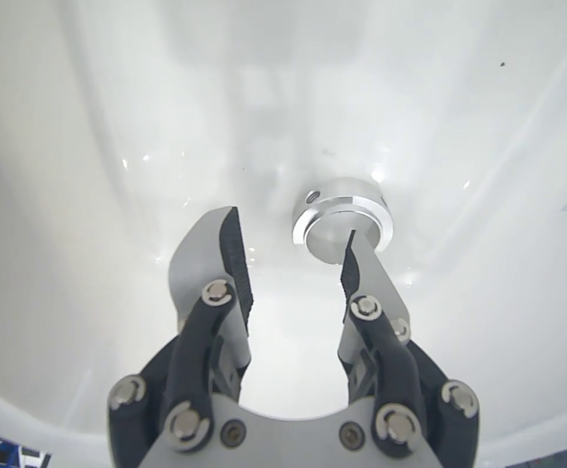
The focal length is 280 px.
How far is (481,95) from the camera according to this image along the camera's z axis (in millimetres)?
102

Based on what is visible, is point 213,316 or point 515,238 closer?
point 213,316

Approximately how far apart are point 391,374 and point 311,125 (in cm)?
9.3

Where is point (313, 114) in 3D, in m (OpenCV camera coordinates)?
(0.012, -0.047, 0.111)

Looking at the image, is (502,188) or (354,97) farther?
(502,188)

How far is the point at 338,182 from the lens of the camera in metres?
0.130

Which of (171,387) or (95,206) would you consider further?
(95,206)

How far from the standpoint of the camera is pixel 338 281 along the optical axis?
180mm

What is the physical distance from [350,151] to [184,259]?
0.267 feet

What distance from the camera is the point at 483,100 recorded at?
103 millimetres

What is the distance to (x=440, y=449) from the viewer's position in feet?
0.192

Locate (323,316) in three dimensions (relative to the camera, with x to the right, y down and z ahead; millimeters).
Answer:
(31, 62, 210)

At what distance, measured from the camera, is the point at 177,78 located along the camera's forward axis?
10.4 cm

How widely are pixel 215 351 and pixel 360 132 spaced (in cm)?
9.7

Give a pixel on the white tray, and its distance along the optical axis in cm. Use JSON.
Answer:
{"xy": [102, 100], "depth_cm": 11.0}

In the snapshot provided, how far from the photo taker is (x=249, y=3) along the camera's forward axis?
0.088 meters

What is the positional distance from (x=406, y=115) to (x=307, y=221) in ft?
0.198

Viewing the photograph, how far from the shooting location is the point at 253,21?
91 millimetres
